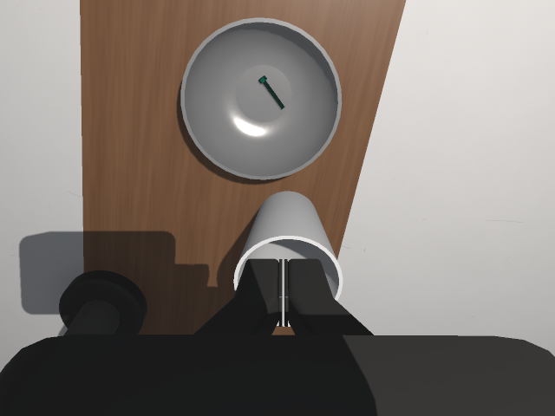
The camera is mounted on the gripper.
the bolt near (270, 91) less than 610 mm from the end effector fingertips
Yes

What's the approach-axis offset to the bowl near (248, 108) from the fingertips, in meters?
Roughly 0.291 m

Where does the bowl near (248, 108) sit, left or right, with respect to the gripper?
Left

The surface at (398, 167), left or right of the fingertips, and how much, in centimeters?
Right: 11.0 cm

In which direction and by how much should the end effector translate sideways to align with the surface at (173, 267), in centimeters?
Left: 11.5 cm

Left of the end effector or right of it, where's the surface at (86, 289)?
Left

